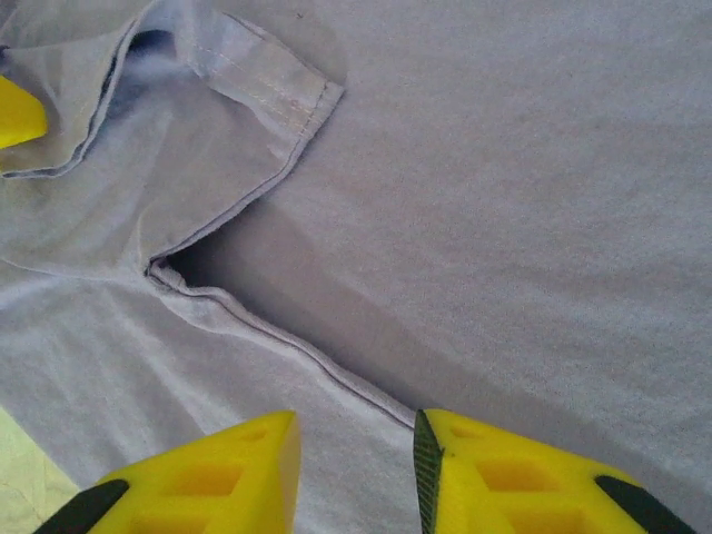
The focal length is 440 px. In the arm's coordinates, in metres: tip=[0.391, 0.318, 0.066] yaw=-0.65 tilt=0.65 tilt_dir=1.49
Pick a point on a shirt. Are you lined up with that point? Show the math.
Shirt: pixel (501, 167)
Going straight down, the gripper lands at: (417, 390)
Gap right in the image ≈ 0.028 m
Gap up in the image ≈ 0.067 m
Image right, in the arm's axes = (cos(yaw), sin(yaw)) = (cos(-0.65), sin(-0.65)) = (0.796, -0.605)
Image up, in the arm's axes = (-sin(yaw), cos(yaw)) = (0.605, 0.796)
Move = gap right × image right + gap up × image up = 0.028 × (0.796, -0.605) + 0.067 × (0.605, 0.796) = (0.063, 0.036) m
New position = tip + move = (0.391, 0.318) + (0.063, 0.036) = (0.454, 0.354) m
Distance to move = √(0.063² + 0.036²) = 0.073 m
Lined up (within 0.02 m)? 0.073 ≥ 0.02, so no
